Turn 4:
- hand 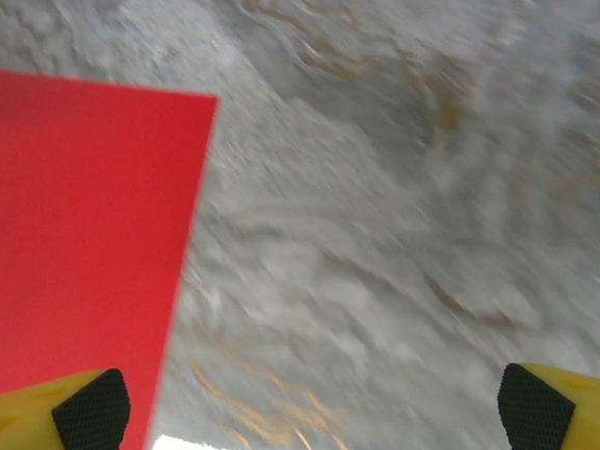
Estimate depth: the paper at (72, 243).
around 194 mm

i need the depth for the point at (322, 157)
around 166 mm

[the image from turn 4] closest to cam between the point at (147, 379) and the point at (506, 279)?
the point at (506, 279)

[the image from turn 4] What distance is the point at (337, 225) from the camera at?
around 162 mm

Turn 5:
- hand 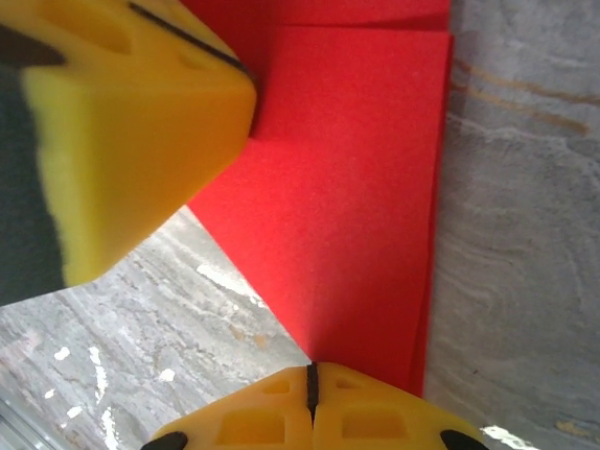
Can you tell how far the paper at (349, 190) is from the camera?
around 72 mm

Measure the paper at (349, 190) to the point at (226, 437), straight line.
around 47 mm

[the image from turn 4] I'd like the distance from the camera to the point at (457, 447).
around 144 mm

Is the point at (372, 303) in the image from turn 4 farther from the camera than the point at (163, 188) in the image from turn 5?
yes

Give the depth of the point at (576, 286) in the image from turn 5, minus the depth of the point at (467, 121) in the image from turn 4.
-93 mm

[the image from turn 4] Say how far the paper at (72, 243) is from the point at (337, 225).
around 127 mm

